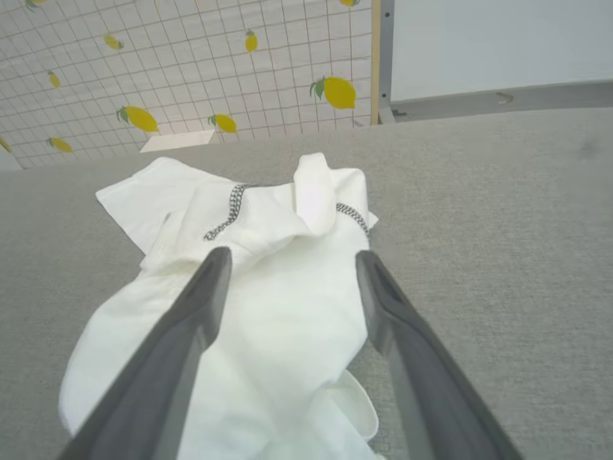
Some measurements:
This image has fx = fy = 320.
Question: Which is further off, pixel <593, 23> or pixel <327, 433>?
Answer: Pixel <593, 23>.

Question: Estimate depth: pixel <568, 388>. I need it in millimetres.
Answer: 168 millimetres.

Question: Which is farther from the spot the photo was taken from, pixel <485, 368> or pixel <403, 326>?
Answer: Pixel <485, 368>.

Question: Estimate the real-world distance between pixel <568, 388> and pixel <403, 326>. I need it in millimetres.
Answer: 155 millimetres.

